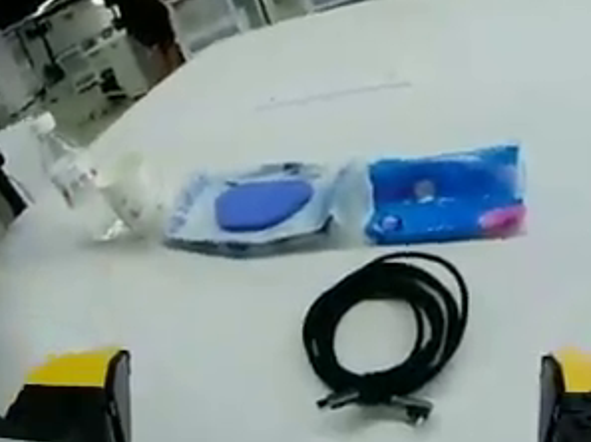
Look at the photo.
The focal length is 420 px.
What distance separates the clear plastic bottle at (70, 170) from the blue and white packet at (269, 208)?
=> 257 mm.
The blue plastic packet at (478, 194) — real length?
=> 126 mm.
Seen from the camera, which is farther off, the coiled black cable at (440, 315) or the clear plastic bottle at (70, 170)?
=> The clear plastic bottle.
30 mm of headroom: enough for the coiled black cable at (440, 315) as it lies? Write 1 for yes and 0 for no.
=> 1
